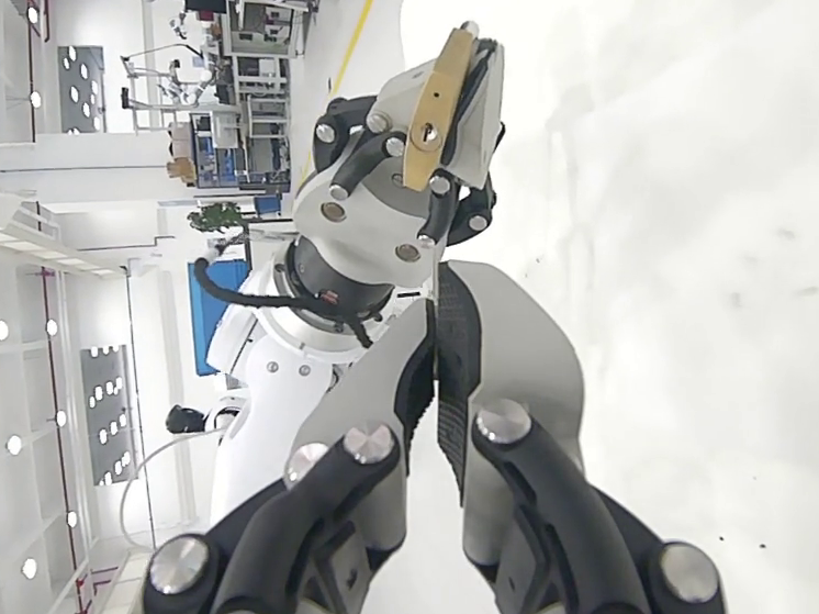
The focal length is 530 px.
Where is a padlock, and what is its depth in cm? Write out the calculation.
Pixel: (437, 99)
Opposite edges: (410, 189), (461, 26)
Size in pixels = sqrt((461 - 410)^2 + (189 - 26)^2) = 171 px
Physical size: about 5.8 cm
Depth = focal length * physical size / size in pixels = 530 * 5.8 / 171 = 18.0 cm
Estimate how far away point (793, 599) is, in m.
0.232
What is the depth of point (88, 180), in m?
4.406
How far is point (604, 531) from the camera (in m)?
0.071
